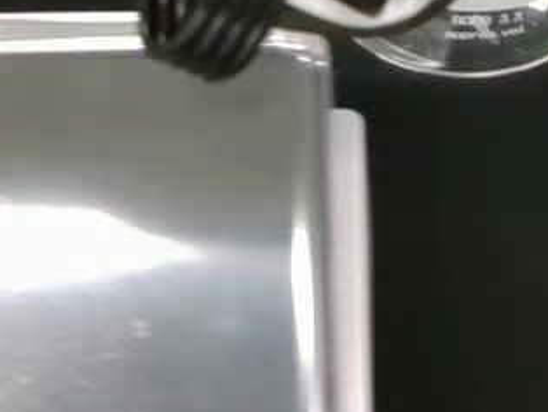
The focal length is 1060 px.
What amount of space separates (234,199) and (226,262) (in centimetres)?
1.9

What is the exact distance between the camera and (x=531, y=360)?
30.4 centimetres

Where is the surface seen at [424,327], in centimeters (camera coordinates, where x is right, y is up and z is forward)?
(4.5, -3.6, 31.3)

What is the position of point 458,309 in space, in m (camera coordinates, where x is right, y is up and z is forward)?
(0.055, -0.031, 0.316)

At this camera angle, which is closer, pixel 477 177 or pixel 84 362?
pixel 84 362

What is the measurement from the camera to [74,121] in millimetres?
292

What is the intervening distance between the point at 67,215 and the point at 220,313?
5.0 cm

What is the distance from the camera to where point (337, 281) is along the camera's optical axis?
25.8 cm

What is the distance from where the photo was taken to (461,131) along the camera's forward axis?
14.09 inches

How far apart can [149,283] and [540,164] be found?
149 millimetres

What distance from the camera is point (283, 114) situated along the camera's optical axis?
288 millimetres

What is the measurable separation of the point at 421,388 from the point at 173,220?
0.088 m

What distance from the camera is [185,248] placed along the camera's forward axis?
26.7 centimetres

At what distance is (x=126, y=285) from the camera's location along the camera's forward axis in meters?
0.263

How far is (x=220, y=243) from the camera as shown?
0.877 feet

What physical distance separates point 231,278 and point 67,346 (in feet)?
0.135

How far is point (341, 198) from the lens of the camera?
0.902 ft

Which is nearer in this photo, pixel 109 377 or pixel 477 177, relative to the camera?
pixel 109 377

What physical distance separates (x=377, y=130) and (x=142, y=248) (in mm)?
120

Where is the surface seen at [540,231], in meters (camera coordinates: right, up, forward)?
(0.084, -0.008, 0.331)
